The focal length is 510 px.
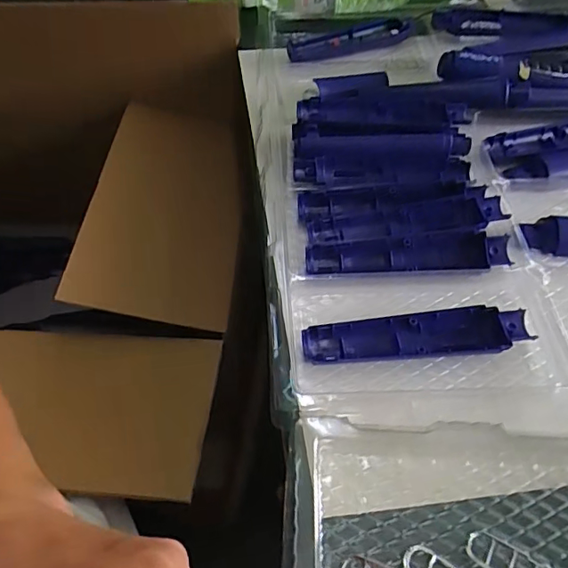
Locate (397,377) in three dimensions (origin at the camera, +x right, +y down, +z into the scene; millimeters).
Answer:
(85, 70, 390)

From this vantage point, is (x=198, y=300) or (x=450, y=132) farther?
(x=198, y=300)

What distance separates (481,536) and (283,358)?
168 millimetres

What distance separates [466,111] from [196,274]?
0.632 metres

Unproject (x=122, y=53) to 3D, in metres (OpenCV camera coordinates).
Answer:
(-0.227, -0.323, 0.712)

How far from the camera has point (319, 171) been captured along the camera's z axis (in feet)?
1.674

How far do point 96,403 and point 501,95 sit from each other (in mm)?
521

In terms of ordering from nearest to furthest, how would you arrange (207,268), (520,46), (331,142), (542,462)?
(542,462), (331,142), (520,46), (207,268)

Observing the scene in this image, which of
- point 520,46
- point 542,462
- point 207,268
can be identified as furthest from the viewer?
point 207,268

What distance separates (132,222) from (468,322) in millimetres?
715

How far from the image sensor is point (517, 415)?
36.7 cm

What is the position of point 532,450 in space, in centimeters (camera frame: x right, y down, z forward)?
(16.7, 11.2, 35.3)

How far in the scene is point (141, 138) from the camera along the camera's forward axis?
815 mm

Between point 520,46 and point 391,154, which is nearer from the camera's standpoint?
point 391,154

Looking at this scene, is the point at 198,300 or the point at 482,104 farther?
the point at 198,300

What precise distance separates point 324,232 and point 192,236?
1.846 ft

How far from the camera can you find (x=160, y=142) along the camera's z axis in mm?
823

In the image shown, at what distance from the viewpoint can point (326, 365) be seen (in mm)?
396

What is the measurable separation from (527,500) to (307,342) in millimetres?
177

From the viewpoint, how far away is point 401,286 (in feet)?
1.419

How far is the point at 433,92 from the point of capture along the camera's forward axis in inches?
22.06

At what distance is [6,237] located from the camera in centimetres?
97.8

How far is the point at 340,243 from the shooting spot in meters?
0.440
